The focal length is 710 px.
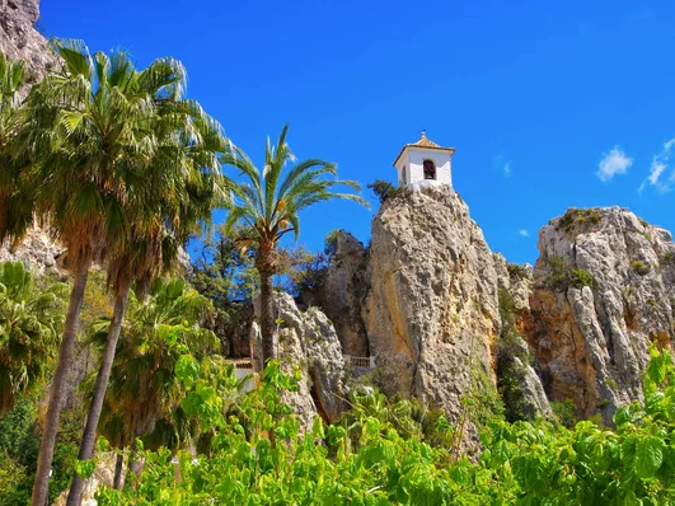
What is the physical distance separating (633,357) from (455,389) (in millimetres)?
12956

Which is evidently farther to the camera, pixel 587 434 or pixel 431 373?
pixel 431 373

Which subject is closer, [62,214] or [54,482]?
[62,214]

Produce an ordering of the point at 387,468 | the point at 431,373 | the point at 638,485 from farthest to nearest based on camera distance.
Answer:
the point at 431,373 → the point at 387,468 → the point at 638,485

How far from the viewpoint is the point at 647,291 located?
44.6 meters

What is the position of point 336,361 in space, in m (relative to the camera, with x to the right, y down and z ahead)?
(-0.06, 5.26, 34.22)

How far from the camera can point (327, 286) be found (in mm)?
42964

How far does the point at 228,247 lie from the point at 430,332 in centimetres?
1824

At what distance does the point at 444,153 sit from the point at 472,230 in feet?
18.8

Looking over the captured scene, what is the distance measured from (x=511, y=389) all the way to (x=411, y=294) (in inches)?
281

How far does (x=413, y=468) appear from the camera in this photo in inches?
201

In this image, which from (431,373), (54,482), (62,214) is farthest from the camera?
(431,373)

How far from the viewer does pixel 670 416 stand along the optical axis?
4.11 metres

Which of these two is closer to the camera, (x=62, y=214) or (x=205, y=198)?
(x=62, y=214)

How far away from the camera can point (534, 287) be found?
1777 inches

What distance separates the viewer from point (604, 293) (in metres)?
42.9

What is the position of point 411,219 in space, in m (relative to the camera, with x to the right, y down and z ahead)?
(4.08, -1.86, 39.16)

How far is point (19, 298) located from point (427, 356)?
2096 centimetres

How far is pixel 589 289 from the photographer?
42.3 meters

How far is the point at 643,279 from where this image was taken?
44864mm

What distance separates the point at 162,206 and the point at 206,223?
5.27 feet

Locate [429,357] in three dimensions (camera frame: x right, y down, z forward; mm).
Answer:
(4486, 5144, 34729)

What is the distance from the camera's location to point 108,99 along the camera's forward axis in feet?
43.6
